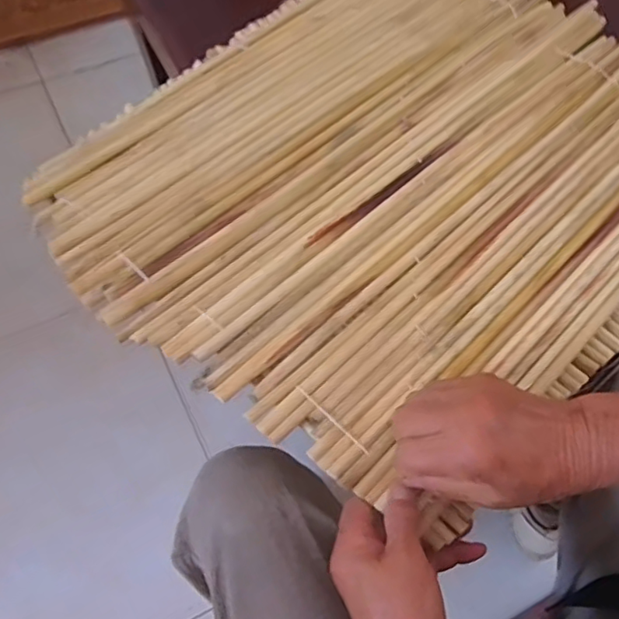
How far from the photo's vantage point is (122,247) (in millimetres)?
443

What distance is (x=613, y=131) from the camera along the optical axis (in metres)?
0.468

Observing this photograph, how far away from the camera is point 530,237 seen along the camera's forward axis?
0.426m

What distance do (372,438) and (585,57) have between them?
410mm

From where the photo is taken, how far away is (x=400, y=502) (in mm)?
331

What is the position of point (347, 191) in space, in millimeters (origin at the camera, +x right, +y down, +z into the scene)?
(33, -91, 455)

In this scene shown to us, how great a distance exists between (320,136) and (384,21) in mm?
145

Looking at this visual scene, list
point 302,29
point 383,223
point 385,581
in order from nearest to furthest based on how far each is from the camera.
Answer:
point 385,581 → point 383,223 → point 302,29

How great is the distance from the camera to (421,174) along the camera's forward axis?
45.8 cm

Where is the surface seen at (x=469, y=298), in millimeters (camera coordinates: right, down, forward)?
(118, -8, 405)

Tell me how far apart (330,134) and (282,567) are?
332mm

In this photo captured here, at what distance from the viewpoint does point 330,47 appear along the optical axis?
521mm

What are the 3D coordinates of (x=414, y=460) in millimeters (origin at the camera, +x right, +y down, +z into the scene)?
(59, 84, 305)

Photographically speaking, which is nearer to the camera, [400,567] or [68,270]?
[400,567]

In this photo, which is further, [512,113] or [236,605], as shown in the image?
[512,113]

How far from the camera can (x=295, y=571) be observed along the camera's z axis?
353 mm

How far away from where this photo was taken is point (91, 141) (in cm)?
50.5

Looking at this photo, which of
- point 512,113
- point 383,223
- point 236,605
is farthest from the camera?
point 512,113

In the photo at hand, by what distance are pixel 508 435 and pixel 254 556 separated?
0.180 metres

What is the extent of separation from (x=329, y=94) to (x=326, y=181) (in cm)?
8.8

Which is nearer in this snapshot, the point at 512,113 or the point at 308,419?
the point at 308,419

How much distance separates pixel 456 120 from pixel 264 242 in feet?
0.647

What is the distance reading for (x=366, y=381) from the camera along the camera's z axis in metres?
0.383
